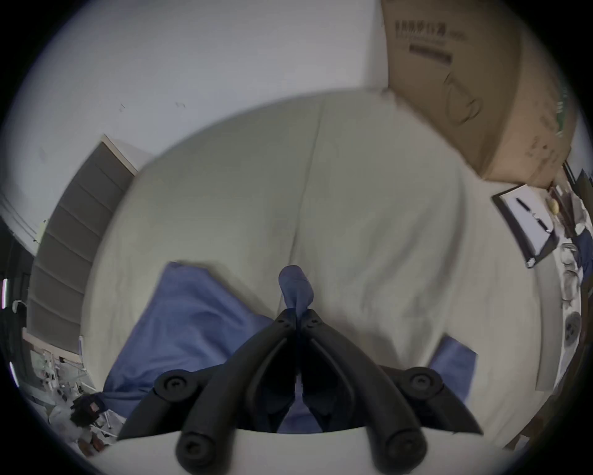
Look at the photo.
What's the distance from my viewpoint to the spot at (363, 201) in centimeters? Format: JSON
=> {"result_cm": 25.1}
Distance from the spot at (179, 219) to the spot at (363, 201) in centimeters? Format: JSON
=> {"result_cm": 38.1}
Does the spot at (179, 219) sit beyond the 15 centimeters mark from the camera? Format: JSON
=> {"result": true}
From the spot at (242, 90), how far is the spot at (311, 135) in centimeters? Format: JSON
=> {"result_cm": 49.0}
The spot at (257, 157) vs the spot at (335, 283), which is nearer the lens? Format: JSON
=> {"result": "spot at (335, 283)"}
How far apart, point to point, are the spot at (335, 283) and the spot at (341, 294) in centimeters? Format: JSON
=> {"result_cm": 1.5}
